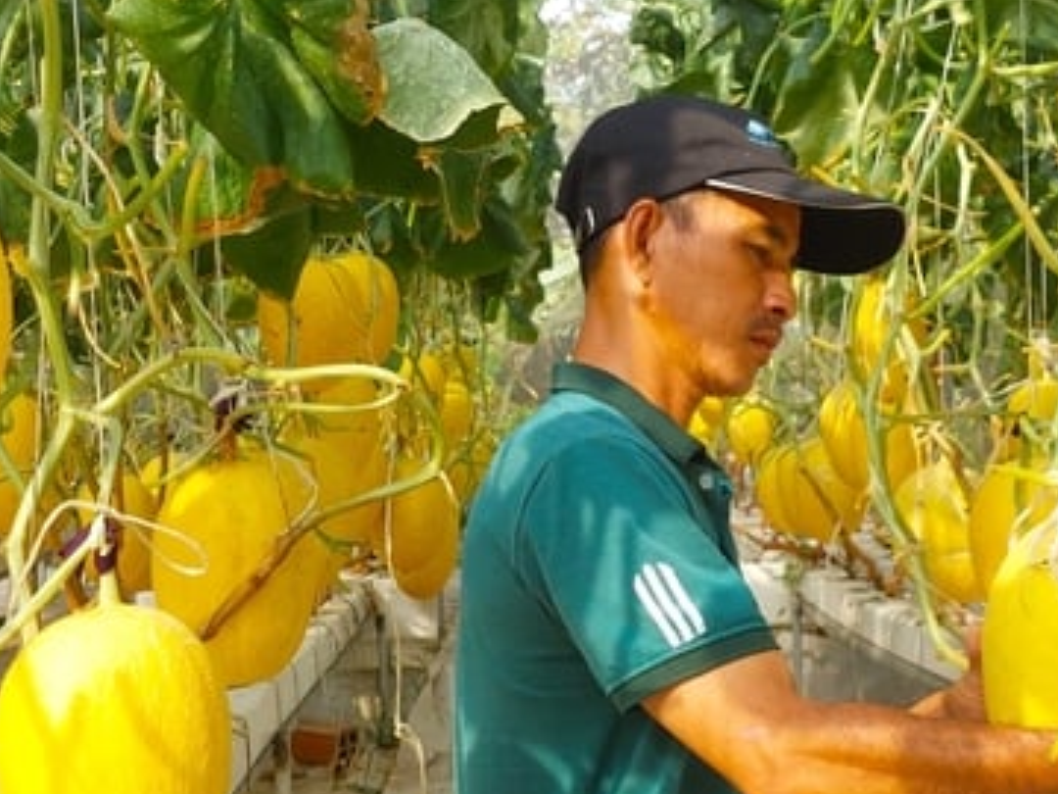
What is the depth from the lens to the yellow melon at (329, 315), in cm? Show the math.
Edges: (258, 308), (400, 308)
True span across the view: about 17.9 cm
Apparent span = 400 - 258 = 142 px
Focal length: about 2020 px
Depth = focal length * true span / apparent span = 2020 * 17.9 / 142 = 254.6 cm
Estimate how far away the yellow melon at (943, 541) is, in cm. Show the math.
Edges: (935, 460), (955, 605)
True span across the view: about 19.0 cm
Apparent span = sqrt((955 - 935)^2 + (605 - 460)^2) = 146 px
Depth = focal length * true span / apparent span = 2020 * 19.0 / 146 = 262.9 cm
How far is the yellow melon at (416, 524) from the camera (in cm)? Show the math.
Edges: (428, 464), (417, 601)
True span across the view: about 26.2 cm
Apparent span = sqrt((428 - 417)^2 + (601 - 464)^2) = 137 px
Depth = focal length * true span / apparent span = 2020 * 26.2 / 137 = 386.3 cm
